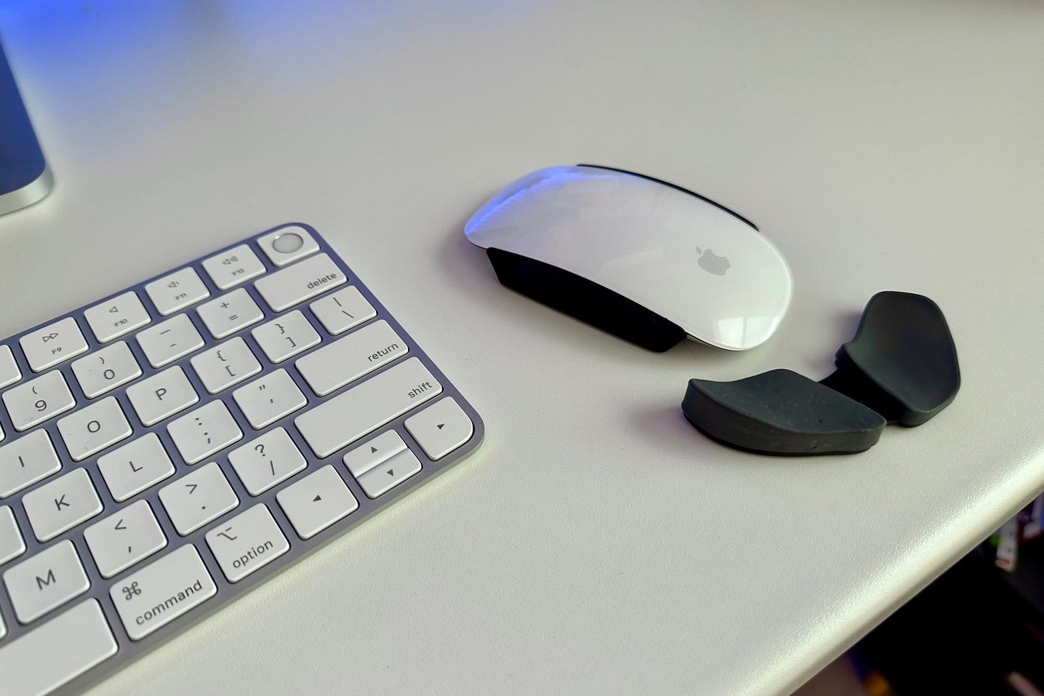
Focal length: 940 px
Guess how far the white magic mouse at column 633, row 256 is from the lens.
Close to 27.2 cm.

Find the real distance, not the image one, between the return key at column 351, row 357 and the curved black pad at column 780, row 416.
11.7 cm

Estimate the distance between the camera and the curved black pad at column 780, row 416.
I'd estimate 24.1 cm.

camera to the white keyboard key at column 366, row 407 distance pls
25.0 cm from the camera.

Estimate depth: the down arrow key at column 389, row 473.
I'd estimate 23.7 cm.

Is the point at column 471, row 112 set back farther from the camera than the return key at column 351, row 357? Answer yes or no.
Yes

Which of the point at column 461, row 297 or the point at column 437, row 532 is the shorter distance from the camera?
The point at column 437, row 532, by the look of it.

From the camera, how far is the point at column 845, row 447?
24.3 cm, roughly.

